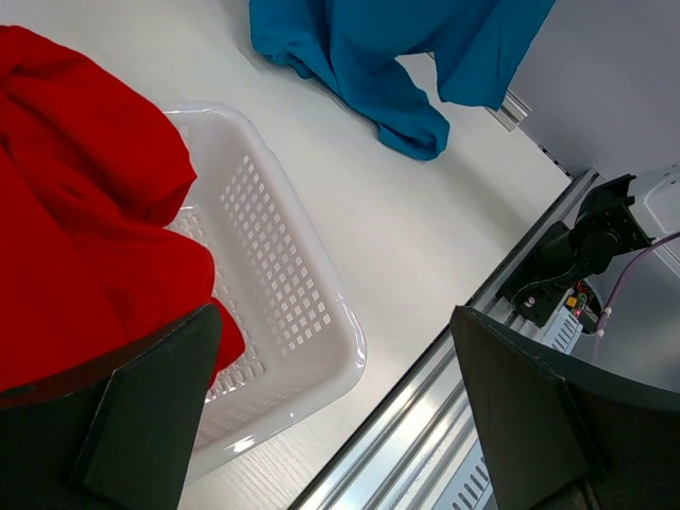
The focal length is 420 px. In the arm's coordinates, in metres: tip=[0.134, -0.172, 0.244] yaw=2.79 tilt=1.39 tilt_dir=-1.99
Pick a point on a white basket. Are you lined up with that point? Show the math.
White basket: at (277, 282)
Spot straight below the gripper: (238, 405)
Error right in the picture ~ 0.018 m
Error up in the picture ~ 0.100 m
Picture right, in the arm's axes = (cos(yaw), sin(yaw)) = (cos(2.79), sin(2.79)) = (-0.939, 0.344)
Picture up, in the arm's axes = (-sin(yaw), cos(yaw)) = (-0.344, -0.939)
Move = error right * picture right + error up * picture up = 0.018 * (-0.939, 0.344) + 0.100 * (-0.344, -0.939) = (-0.051, -0.088) m
Target = tip + move = (0.134, -0.172) + (-0.051, -0.088) = (0.083, -0.260) m
Distance to move = sqrt((-0.051)**2 + (-0.088)**2) = 0.102 m
Lined up (within 0.02 m)? 0.102 >= 0.02, so no
